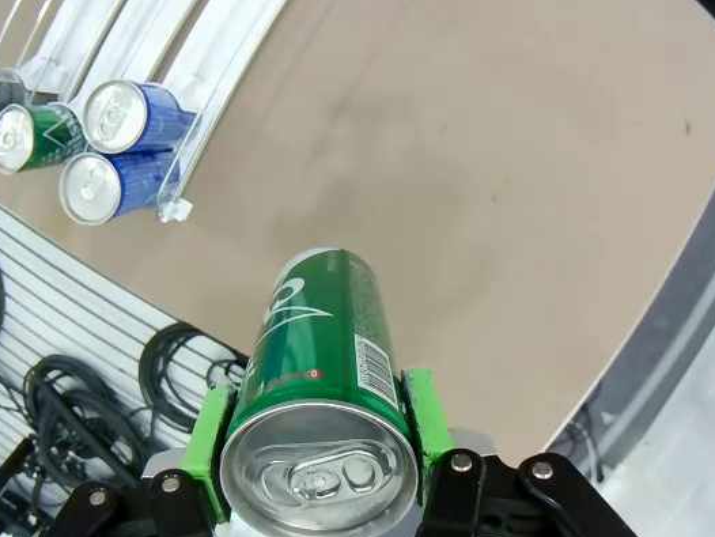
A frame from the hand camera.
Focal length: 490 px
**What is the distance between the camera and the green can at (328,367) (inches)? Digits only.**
4.7

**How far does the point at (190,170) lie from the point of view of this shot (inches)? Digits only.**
17.3

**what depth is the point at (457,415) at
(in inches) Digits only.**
20.3

